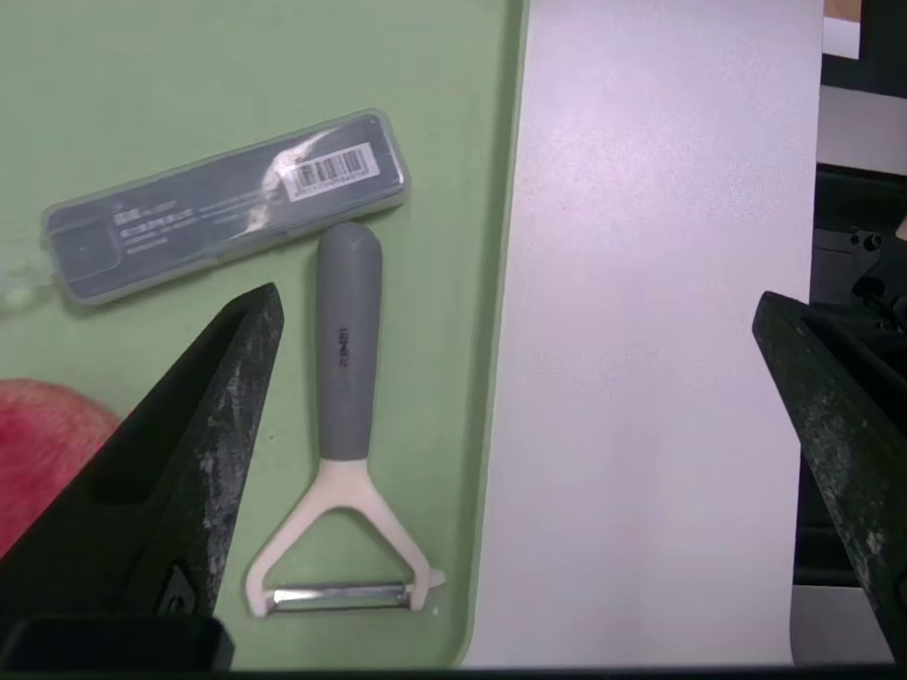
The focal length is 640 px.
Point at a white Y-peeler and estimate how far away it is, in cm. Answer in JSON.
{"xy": [349, 252], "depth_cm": 22.4}
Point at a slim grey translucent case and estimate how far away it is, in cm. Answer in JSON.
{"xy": [161, 227], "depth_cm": 22.2}
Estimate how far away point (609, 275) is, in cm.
26.4
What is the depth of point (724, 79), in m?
0.28
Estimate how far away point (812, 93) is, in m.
0.28
